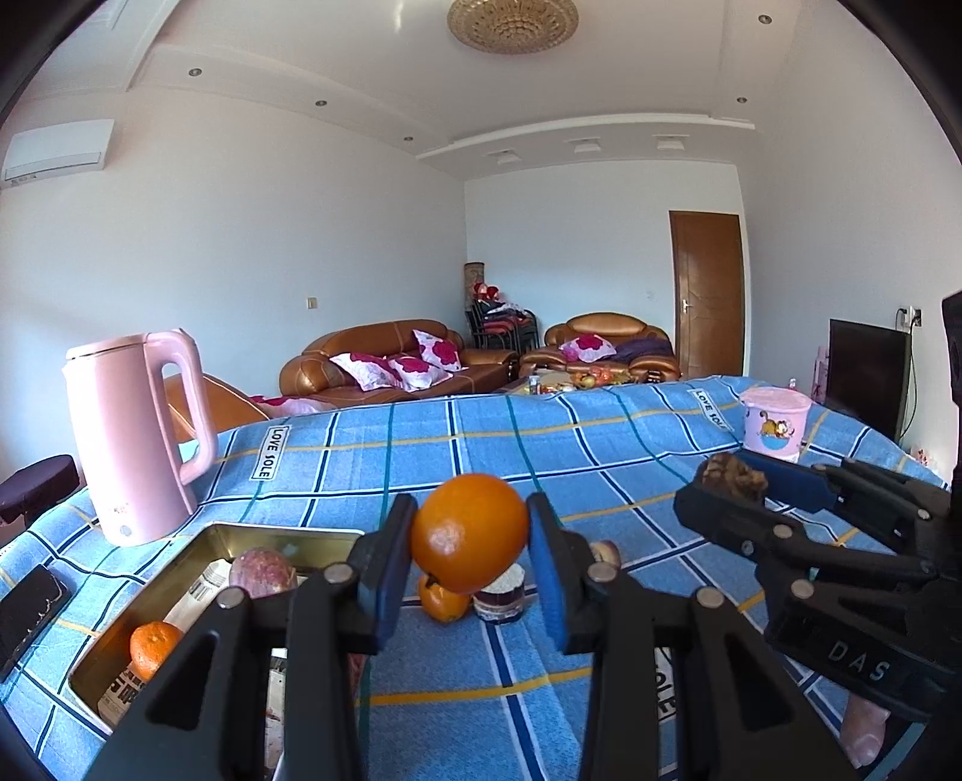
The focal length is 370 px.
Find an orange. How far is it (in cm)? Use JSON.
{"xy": [471, 531], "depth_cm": 10.0}
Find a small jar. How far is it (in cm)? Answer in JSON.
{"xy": [498, 594], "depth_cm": 19.5}
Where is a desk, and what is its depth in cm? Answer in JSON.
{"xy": [632, 456], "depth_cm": 40.7}
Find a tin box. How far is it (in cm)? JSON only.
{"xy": [199, 577], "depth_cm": 20.9}
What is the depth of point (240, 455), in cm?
41.0
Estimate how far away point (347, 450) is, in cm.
42.2
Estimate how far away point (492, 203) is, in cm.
424.0
